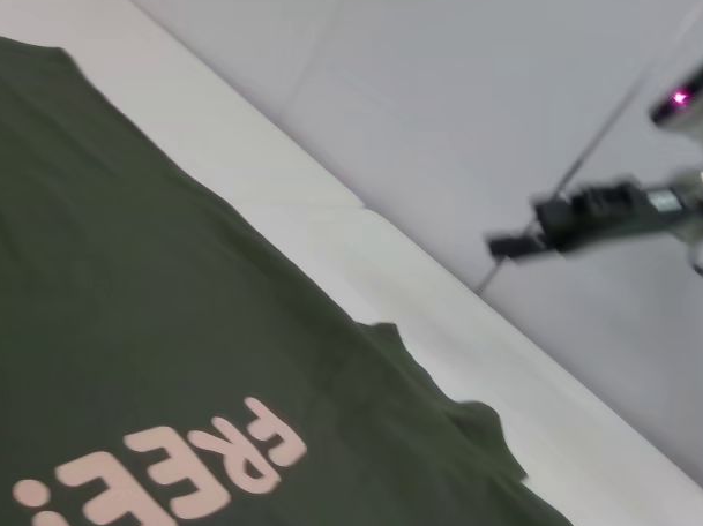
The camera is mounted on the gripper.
1. So how far away from us is pixel <15, 431> in this picture? In millimeters, please. No need to be exact.
300 mm
2. Relative to the camera, is pixel <66, 400> nearer than pixel <144, 113>? Yes or no?
Yes
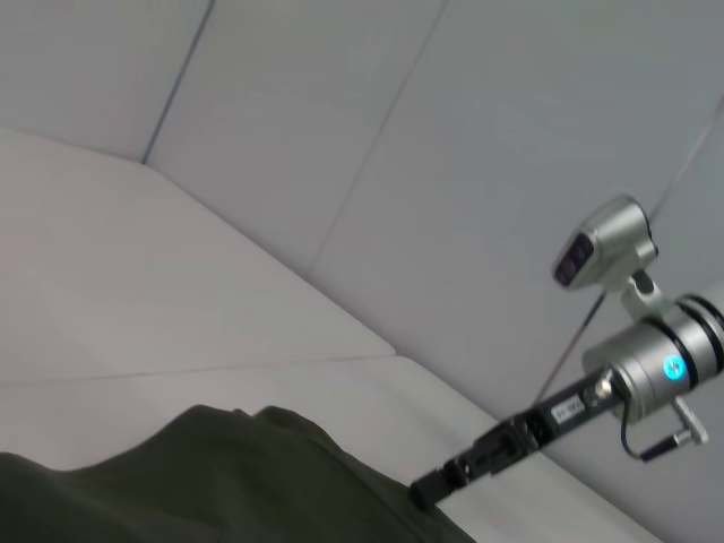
3. So how far away from us is pixel <686, 175> in this picture? In millimeters, please. No need to be exact.
768 mm
4. Relative to the camera, is pixel <524, 265> nearer than pixel <318, 137>? Yes or no?
Yes
